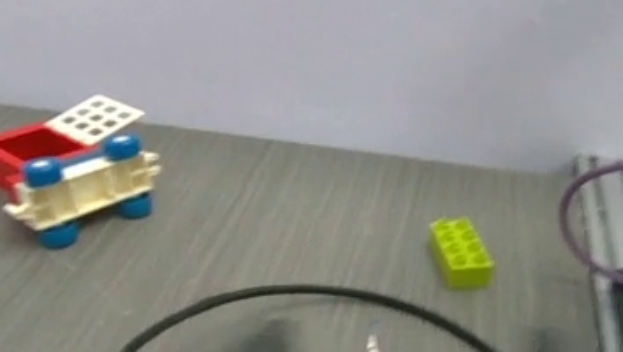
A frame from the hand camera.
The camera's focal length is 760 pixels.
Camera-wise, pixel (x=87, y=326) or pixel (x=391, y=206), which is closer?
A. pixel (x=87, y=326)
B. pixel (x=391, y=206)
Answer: A
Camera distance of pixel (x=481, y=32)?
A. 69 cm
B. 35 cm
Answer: A
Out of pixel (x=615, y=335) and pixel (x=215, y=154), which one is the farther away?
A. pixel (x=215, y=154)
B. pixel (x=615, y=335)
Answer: A
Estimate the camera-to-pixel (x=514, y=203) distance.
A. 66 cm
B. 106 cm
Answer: A
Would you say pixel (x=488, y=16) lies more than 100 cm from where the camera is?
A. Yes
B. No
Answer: B
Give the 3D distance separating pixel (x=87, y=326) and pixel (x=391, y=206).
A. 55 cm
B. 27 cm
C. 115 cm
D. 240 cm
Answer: B
